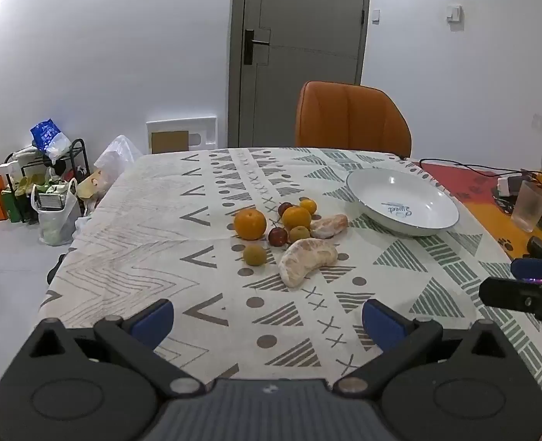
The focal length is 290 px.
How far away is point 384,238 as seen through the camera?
1.299 feet

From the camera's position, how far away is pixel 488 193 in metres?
0.62

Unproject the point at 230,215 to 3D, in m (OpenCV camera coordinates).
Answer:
(-0.058, -0.007, 0.414)

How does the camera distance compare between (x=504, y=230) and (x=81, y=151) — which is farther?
(x=81, y=151)

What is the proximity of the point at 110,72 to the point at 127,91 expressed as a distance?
0.18 meters

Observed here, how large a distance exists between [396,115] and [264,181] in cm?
72.3

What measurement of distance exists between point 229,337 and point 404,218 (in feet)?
1.14

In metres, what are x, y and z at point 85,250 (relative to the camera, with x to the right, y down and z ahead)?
(-0.248, 0.038, 0.325)

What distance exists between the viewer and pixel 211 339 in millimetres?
244

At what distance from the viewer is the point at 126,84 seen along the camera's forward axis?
1491mm

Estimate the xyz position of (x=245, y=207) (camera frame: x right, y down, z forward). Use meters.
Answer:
(-0.038, -0.020, 0.432)

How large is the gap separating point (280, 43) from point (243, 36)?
23.1cm

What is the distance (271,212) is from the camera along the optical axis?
17.12 inches

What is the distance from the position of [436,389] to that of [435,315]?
282 millimetres

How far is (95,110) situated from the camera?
151.8 centimetres

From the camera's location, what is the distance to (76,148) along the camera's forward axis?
1.54 meters

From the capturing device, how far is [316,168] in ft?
1.93

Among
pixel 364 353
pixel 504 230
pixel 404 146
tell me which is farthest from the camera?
pixel 404 146

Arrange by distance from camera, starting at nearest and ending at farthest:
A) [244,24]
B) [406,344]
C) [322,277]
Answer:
[406,344] < [322,277] < [244,24]

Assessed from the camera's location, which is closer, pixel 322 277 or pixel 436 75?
pixel 322 277

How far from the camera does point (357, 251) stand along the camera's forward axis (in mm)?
371

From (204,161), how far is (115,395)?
581 mm

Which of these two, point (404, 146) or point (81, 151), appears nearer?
point (404, 146)
